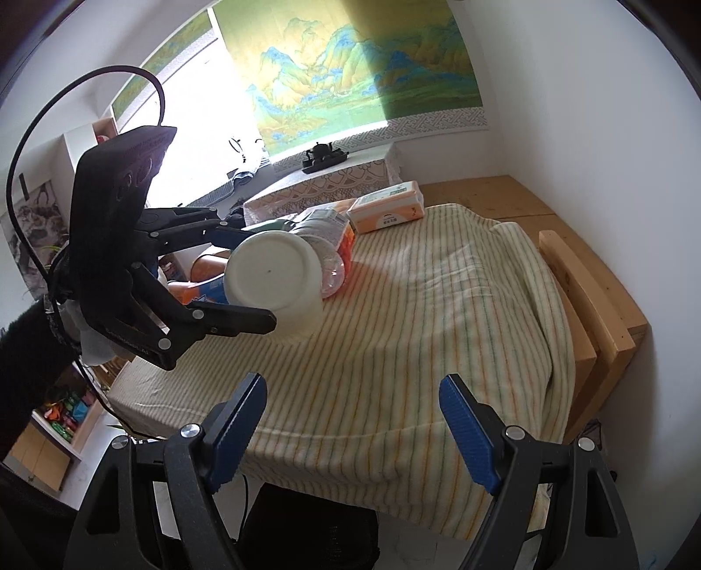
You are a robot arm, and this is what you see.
[INFO] the wooden bench @ column 582, row 307 z-depth: 21 centimeters
[INFO] the cup @ column 274, row 280 range from camera: 17 centimeters
[INFO] farther from lens, the striped cloth @ column 438, row 329 or the blue packet @ column 205, row 293: the blue packet
[INFO] closest between the spot at column 189, row 257 and the spot at column 340, row 85: the spot at column 340, row 85
[INFO] shallower of the spot at column 317, row 486 and the spot at column 440, row 446: the spot at column 440, row 446
[INFO] camera-to-spot at column 445, row 397 distance: 11 centimeters
